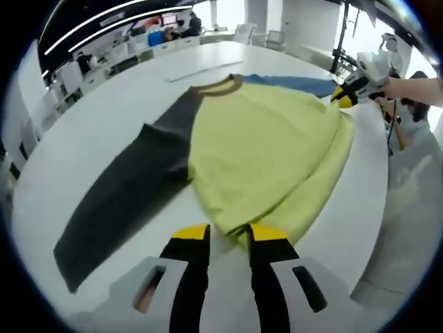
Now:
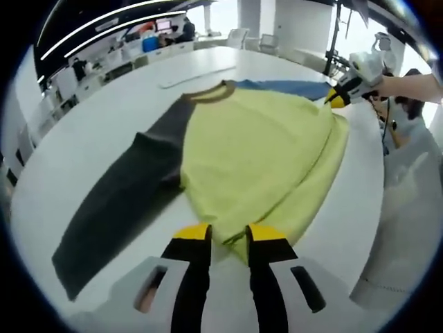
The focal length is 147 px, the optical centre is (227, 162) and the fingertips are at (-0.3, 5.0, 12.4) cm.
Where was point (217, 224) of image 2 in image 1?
[222, 217]
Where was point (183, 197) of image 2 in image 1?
[189, 189]
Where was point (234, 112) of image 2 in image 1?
[242, 106]
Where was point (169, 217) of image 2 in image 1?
[175, 209]
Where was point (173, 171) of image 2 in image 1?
[180, 162]
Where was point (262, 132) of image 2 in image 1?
[269, 127]
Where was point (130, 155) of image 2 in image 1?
[136, 147]
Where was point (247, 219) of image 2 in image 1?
[252, 213]
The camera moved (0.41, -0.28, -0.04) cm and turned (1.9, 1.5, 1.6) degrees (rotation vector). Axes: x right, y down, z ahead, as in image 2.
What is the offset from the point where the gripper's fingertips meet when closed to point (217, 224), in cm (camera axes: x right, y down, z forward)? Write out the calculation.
Same point in image 1: (222, 217)
Lens distortion: small
With the camera's turn undone = (222, 217) rotated by (-1.9, -1.5, -1.6) degrees = (220, 223)
Shift in x = 220 - 217 = 3 px, too small to triangulate
Depth by eye ≈ 13.2 cm
Right of the camera ≈ -1.0 cm
Down from the camera ≈ 6.0 cm
From the fingertips = (right, down, depth) - fingertips = (-1.0, 6.0, 13.2) - (-0.3, 5.0, 12.4) = (-0.7, 1.0, 0.8) cm
Between the fingers? maybe
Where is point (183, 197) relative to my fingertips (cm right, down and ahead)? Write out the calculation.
Same point in image 1: (189, 189)
Lens distortion: small
With the camera's turn undone = (189, 189) rotated by (-1.9, -1.5, -1.6) degrees = (185, 195)
Shift in x = 185 - 183 = 2 px, too small to triangulate
Depth by eye ≈ 15.9 cm
Right of the camera ≈ -5.1 cm
Down from the camera ≈ 4.0 cm
From the fingertips = (right, down, depth) - fingertips = (-5.1, 4.0, 15.9) - (-0.3, 5.0, 12.4) = (-4.8, -1.0, 3.5) cm
Between the fingers? no
